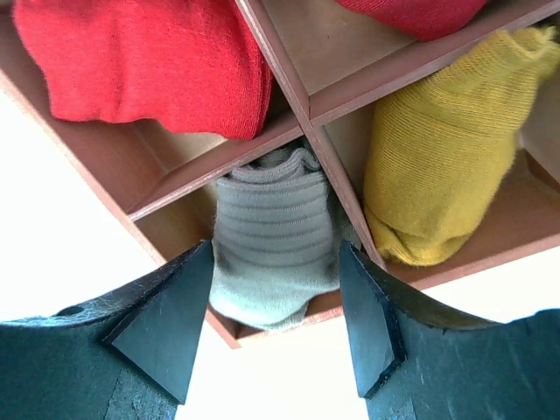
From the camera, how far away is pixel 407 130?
126mm

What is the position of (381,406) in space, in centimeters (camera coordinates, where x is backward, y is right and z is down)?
(-8.1, 2.2, 4.7)

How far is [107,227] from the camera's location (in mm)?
203

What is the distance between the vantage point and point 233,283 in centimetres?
15.3

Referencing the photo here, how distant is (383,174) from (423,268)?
0.049 metres

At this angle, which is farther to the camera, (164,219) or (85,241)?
(85,241)

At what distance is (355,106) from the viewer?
11.6cm

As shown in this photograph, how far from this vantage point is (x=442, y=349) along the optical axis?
0.048 meters

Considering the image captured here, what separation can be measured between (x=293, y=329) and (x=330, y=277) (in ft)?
0.131

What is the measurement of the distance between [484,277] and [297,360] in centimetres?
14.1

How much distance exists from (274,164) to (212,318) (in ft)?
0.295

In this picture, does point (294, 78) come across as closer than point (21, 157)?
Yes

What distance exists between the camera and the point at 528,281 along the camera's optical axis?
0.206 metres

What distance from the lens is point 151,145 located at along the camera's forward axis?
17.0 cm

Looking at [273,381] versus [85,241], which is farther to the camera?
[273,381]

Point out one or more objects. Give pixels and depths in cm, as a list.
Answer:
- rolled pale grey-tan ribbed sock (273, 218): 13.4 cm
- rolled mustard yellow sock (437, 157): 12.4 cm
- tray dividers (288, 84): 11.3 cm

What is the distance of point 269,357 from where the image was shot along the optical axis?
25.5 centimetres

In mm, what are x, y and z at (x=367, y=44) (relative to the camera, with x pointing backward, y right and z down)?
(-142, 34, -68)
